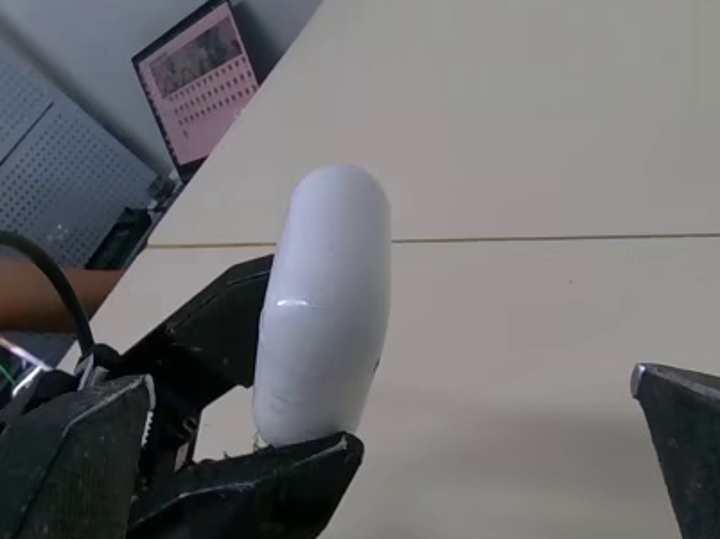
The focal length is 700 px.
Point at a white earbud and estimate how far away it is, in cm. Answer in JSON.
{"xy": [327, 295], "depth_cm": 11.6}
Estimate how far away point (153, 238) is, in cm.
80.6
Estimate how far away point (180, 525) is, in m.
0.124
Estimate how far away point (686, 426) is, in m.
0.089
